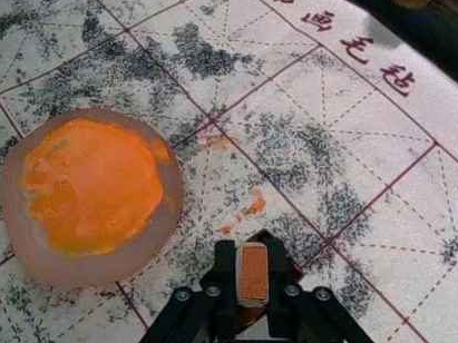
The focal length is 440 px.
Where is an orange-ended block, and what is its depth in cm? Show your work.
Position in the image: (253, 273)
Opposite edges: (252, 242), (252, 307)
Size in pixels = 307 − 242 = 65 px
Actual size ≈ 2.0 cm
Distance = focal length × actual size / size in pixels = 440 × 2.0 / 65 = 13.5 cm
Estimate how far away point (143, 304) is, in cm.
21.5
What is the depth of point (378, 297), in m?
0.22
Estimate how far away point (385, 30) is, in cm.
32.1
